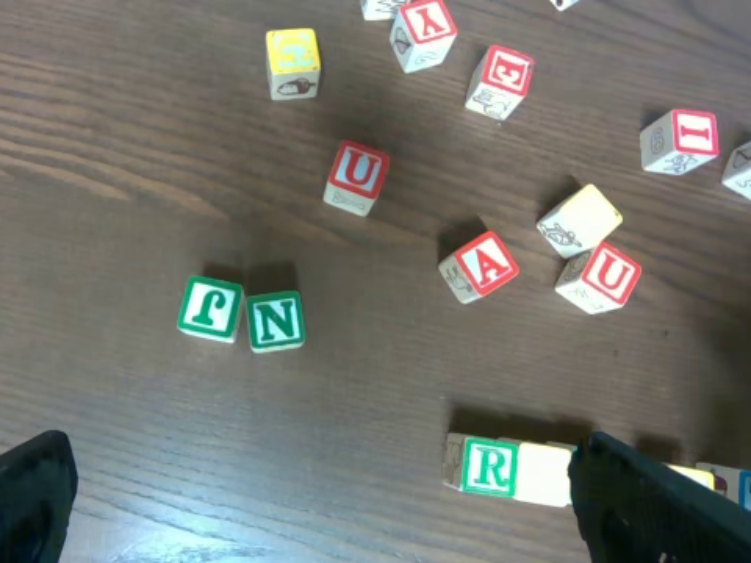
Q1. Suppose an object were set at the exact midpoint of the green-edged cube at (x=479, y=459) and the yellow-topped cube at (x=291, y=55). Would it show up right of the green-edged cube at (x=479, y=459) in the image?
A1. no

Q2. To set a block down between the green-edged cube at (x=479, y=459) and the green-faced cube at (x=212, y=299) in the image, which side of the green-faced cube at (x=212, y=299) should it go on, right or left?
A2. right

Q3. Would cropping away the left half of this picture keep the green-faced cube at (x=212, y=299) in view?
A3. no

